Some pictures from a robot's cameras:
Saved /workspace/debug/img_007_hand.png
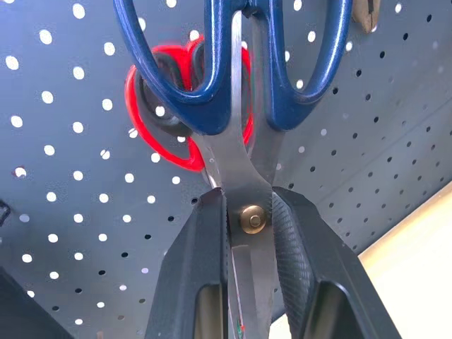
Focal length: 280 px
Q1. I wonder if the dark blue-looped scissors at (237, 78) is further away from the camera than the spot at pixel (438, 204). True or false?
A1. false

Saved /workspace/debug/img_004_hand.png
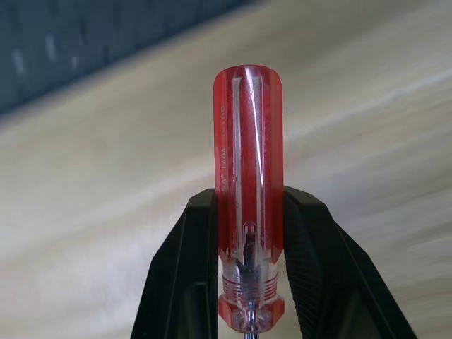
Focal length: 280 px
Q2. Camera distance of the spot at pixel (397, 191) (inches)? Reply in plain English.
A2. The spot at pixel (397, 191) sits about 5.6 in away.

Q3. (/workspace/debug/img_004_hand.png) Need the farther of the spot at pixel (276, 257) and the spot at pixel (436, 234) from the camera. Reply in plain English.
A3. The spot at pixel (436, 234) is further away.

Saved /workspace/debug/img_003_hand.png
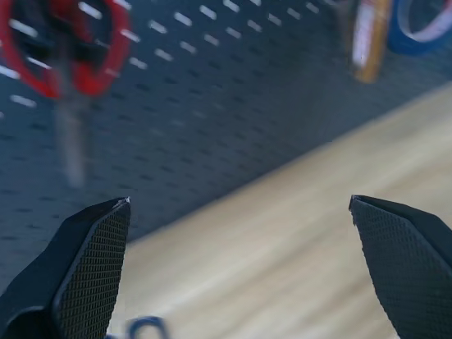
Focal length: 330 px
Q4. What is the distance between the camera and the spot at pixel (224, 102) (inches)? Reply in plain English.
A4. It's 12.4 in away.

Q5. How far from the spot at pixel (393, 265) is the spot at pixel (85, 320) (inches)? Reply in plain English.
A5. Approximately 2.9 in.

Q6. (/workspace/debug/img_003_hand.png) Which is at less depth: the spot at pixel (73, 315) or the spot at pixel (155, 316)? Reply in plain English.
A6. The closer one is the spot at pixel (73, 315).

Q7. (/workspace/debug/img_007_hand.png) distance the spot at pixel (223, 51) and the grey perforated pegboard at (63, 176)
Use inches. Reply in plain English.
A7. ~5.5 in

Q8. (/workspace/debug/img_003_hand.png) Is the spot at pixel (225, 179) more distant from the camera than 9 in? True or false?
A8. true

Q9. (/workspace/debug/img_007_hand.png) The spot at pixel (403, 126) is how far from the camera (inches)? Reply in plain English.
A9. The spot at pixel (403, 126) sits about 9.6 in away.

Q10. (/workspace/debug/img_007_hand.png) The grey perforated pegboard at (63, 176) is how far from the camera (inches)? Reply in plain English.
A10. Close to 6.6 in.

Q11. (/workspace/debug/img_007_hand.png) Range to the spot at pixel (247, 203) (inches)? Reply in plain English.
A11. It's 3.8 in away.

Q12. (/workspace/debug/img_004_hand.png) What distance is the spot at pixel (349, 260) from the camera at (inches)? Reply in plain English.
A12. Somewhere near 2.5 in.

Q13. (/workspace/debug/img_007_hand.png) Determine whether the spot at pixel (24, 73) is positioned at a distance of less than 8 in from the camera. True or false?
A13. true

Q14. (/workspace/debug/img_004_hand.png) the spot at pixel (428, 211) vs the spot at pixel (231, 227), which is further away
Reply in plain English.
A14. The spot at pixel (428, 211), it's more distant.

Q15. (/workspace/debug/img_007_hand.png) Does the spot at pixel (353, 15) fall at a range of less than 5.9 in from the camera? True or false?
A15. false

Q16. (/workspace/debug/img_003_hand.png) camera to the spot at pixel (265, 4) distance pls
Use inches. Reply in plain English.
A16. About 10.7 in.

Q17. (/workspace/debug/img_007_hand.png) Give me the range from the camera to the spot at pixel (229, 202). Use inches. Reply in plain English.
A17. About 3.7 in.

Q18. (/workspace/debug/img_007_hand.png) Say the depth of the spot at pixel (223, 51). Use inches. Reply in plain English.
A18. About 2.9 in from the camera.

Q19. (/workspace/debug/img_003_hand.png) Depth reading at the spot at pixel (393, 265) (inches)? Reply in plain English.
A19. About 3.2 in from the camera.

